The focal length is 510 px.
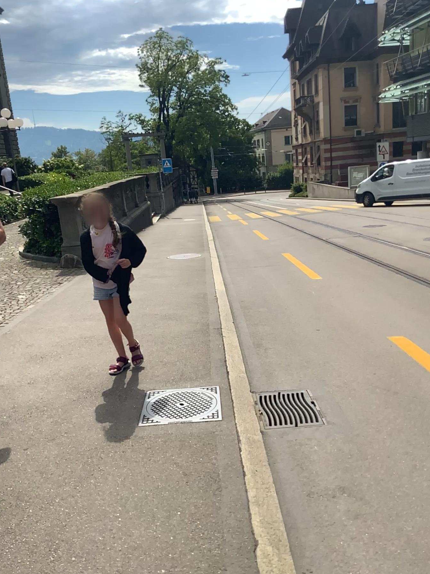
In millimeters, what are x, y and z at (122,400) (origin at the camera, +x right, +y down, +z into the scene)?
(-622, 763, 3428)

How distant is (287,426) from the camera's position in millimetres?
3110

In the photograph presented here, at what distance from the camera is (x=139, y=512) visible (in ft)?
7.42

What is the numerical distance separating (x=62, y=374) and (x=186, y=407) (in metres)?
1.26

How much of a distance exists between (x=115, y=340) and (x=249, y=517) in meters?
2.01

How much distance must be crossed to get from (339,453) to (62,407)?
5.95ft

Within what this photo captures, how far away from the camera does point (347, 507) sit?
2326mm

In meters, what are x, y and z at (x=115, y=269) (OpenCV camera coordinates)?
(-0.74, -0.13, 3.80)

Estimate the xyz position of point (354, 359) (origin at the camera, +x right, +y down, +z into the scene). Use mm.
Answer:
(1126, 590, 4106)

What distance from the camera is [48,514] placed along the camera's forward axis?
229 cm

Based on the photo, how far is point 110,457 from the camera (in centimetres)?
273

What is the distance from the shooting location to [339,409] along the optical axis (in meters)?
3.29

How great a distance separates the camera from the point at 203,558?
6.46 ft

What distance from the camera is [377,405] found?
3.31 metres

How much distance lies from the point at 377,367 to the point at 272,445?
1447mm

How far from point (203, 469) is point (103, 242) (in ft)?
6.11

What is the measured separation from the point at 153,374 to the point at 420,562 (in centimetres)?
243

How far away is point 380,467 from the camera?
8.60ft
